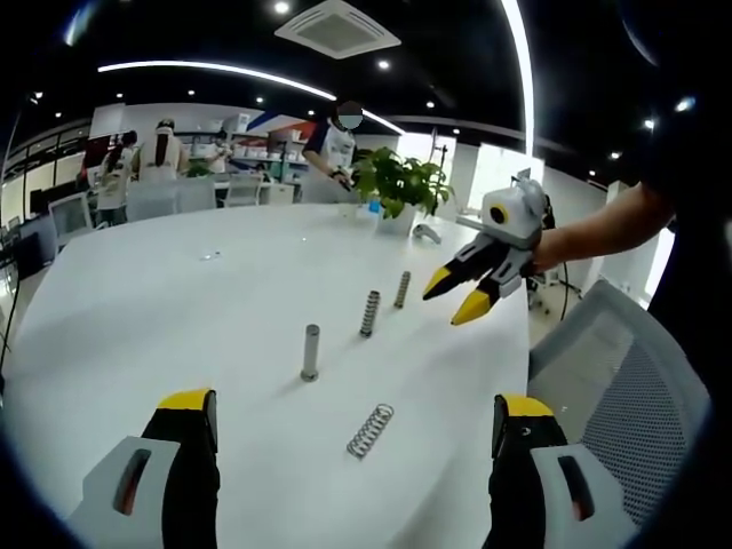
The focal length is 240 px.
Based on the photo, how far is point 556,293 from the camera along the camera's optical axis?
3.449 metres

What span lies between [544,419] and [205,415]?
13.7 centimetres

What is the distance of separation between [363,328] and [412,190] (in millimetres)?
682

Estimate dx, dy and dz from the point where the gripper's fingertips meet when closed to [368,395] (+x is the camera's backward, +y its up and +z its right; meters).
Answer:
(-0.089, -0.043, 0.003)

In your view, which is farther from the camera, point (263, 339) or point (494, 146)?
point (494, 146)

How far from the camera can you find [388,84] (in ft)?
10.935

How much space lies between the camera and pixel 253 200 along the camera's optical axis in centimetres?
274.8

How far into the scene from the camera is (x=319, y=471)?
128 millimetres

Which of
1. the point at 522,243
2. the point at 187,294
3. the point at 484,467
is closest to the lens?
the point at 484,467

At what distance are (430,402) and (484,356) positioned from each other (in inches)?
4.87

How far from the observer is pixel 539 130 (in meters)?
2.907

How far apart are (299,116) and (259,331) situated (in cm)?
588.8

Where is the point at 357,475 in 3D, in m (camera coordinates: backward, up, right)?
(-0.129, -0.133, -0.003)

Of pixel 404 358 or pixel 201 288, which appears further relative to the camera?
pixel 201 288

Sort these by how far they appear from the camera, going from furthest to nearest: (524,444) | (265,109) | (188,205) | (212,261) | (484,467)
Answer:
(265,109), (188,205), (212,261), (484,467), (524,444)

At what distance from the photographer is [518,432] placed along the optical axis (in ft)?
0.211

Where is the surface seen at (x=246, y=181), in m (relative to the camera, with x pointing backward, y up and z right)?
(-2.568, 1.273, -1.430)

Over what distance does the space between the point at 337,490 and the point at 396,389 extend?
116 mm

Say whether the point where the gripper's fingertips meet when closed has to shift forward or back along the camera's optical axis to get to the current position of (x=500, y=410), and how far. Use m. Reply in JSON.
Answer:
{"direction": "back", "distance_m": 0.028}

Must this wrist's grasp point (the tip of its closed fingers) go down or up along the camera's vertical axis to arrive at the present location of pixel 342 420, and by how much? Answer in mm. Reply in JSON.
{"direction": "down", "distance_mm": 52}

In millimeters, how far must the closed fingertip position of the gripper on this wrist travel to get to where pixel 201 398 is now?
82

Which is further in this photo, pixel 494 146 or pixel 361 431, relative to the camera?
pixel 494 146

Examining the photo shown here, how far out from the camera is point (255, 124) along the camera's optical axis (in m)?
4.058

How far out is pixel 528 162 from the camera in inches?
142.02

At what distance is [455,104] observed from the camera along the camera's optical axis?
3.457m

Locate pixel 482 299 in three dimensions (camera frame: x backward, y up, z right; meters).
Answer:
(-0.242, -0.017, 0.132)

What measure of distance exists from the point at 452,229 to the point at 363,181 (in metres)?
0.759
